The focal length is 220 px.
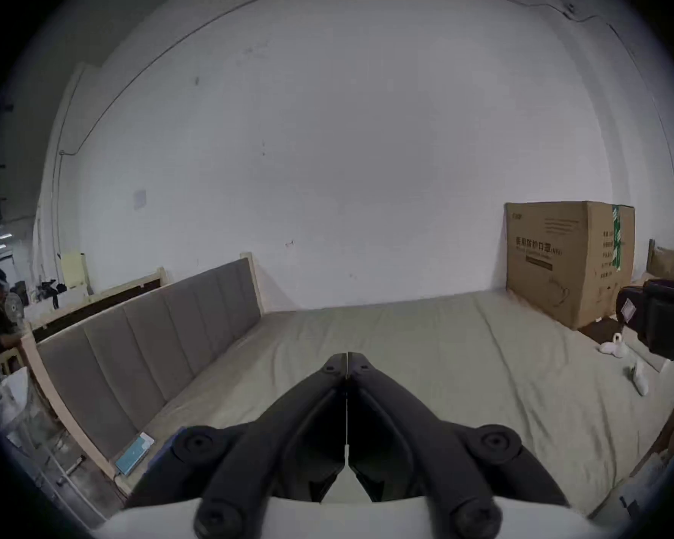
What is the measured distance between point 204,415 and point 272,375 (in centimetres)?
27.1

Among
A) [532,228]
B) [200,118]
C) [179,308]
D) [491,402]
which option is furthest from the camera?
[200,118]

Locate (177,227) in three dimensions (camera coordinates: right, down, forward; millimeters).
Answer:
(-1151, -295, 1269)

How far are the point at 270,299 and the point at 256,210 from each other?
54.3cm

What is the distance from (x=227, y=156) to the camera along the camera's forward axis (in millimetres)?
1111

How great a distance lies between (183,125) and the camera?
1083 millimetres

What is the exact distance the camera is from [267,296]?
1278 mm

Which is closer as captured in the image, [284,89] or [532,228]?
[532,228]

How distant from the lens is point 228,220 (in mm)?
1203

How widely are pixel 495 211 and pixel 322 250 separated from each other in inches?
39.69

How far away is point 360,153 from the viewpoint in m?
1.01

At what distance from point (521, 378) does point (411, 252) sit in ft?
2.65

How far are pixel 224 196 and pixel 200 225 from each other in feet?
0.89

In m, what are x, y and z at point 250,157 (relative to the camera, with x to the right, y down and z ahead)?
(-0.511, -0.655, 1.096)

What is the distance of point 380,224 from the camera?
42.87 inches

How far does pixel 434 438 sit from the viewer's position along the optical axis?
0.04 m

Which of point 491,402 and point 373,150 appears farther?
point 373,150

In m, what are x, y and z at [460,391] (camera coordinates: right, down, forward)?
(0.325, 0.328, 0.452)

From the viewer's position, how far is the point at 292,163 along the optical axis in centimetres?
107.6

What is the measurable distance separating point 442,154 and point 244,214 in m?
1.16

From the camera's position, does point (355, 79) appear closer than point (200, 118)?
Yes

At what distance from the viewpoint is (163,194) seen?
122.8 centimetres

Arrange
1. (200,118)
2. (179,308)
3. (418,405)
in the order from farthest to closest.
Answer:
(200,118), (179,308), (418,405)
